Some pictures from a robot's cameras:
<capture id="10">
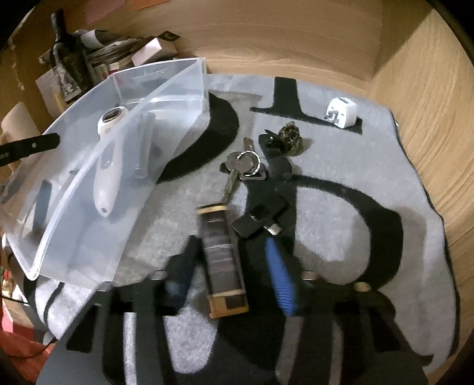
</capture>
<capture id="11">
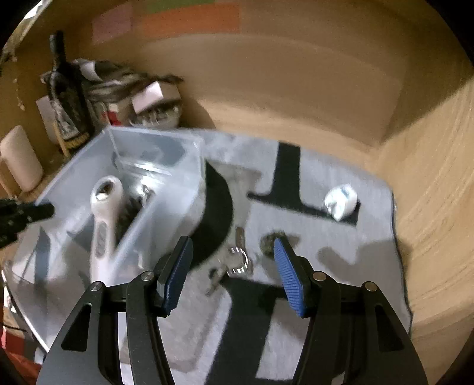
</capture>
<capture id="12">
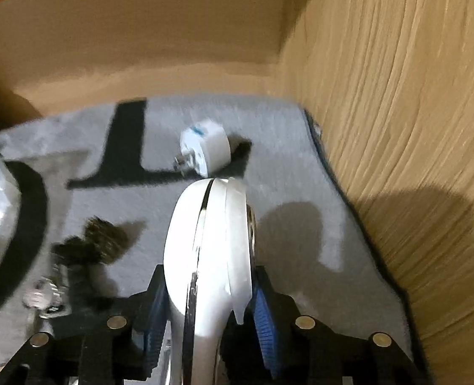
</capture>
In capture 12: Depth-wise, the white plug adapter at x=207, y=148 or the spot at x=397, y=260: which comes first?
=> the spot at x=397, y=260
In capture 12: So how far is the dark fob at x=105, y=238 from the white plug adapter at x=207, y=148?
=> 10.4 cm
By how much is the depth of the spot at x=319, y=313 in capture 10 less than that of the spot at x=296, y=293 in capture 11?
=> 2.2 cm
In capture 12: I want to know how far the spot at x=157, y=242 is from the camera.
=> 17.3 cm
